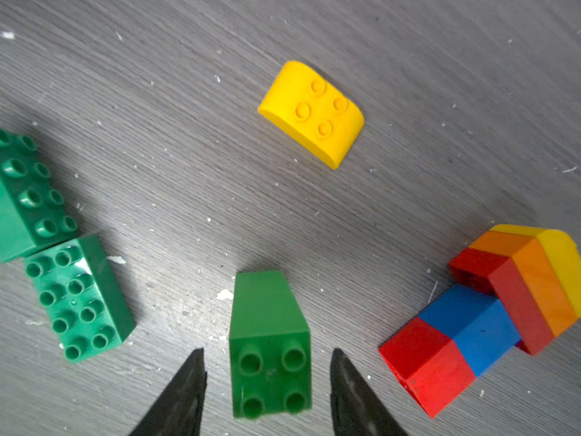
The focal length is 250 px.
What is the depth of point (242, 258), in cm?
16.3
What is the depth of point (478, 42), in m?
0.165
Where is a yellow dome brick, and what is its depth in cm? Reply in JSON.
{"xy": [310, 113], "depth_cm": 14.0}
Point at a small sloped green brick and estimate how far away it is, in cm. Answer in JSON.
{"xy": [270, 341], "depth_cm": 8.8}
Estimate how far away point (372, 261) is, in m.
0.171
